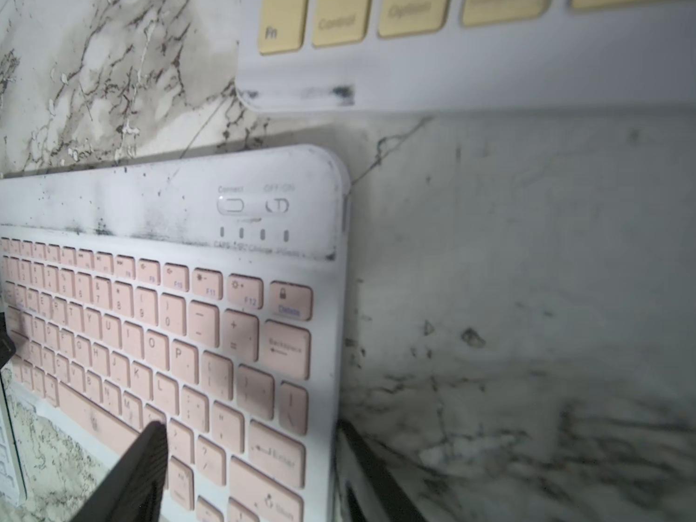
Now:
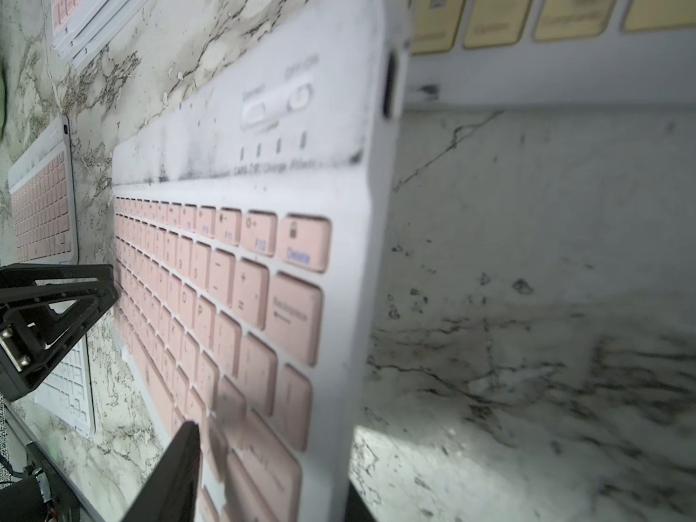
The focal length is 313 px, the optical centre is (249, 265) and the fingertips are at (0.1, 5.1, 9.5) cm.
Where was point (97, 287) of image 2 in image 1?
out of view
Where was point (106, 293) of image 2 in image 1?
out of view
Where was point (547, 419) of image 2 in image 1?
[512, 497]
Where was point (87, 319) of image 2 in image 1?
out of view
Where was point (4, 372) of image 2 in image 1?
out of view
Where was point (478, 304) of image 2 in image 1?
[423, 358]
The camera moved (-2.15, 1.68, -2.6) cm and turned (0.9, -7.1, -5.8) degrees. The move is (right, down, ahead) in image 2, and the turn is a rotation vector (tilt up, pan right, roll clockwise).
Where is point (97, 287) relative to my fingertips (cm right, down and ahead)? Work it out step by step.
Match in image 1: out of view, so can't triangulate
Estimated depth ≈ 23.9 cm
Right of the camera = (x − centre x) × depth / focal length = (97 − 249) × 23.9 / 313 = -11.6 cm
Down from the camera = (y − centre y) × depth / focal length = (287 − 265) × 23.9 / 313 = 1.7 cm
Offset = (right, down, depth) − fingertips = (-11.6, 1.7, 23.9) − (0.1, 5.1, 9.5) = (-11.7, -3.4, 14.4) cm
Between the fingers? no
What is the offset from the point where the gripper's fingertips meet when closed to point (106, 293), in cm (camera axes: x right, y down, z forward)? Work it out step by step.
Match in image 1: out of view, so can't triangulate
Estimated depth ≈ 24.7 cm
Right of the camera = (x − centre x) × depth / focal length = (106 − 249) × 24.7 / 313 = -11.3 cm
Down from the camera = (y − centre y) × depth / focal length = (293 − 265) × 24.7 / 313 = 2.2 cm
Offset = (right, down, depth) − fingertips = (-11.3, 2.2, 24.7) − (0.1, 5.1, 9.5) = (-11.4, -2.9, 15.2) cm
Between the fingers? no
